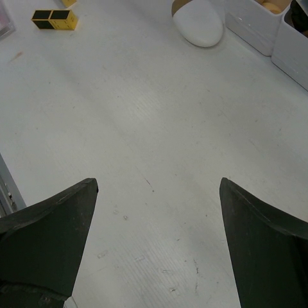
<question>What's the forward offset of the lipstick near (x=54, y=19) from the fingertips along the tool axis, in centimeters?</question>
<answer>36.3 cm</answer>
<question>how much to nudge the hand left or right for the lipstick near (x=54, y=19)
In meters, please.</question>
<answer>0.188 m left</answer>
